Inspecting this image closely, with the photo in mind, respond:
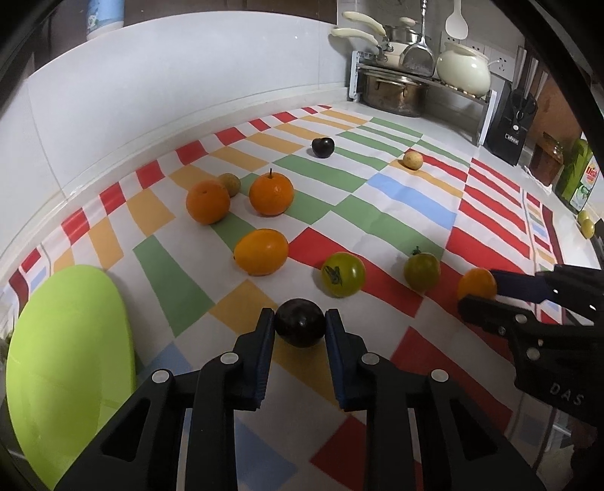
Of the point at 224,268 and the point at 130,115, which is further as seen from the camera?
the point at 130,115

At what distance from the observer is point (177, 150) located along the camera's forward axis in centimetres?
29.4

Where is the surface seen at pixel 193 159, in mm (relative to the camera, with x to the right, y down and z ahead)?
(-158, -145, 300)

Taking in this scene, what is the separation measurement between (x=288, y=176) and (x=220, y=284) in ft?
0.509

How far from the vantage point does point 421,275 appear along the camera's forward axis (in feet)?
0.471

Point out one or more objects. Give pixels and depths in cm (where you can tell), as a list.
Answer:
- pale fruit [412, 159]: 26.8 cm
- dark plum [300, 326]: 11.2 cm
- green board [68, 363]

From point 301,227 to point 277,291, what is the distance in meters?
0.066

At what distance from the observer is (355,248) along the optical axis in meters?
0.182

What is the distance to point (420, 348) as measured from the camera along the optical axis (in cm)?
12.6

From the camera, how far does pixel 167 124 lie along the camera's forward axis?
272 millimetres

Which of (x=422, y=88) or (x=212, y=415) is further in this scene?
(x=422, y=88)

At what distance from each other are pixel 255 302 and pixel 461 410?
13.3cm

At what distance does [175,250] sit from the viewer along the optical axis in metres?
0.183

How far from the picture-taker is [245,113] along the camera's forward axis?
1.177 feet

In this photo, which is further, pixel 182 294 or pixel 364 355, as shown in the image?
pixel 182 294

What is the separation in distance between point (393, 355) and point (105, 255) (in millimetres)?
272

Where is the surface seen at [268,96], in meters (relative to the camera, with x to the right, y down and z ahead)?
(-0.061, -0.323, 0.384)

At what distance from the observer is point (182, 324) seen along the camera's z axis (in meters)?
0.138
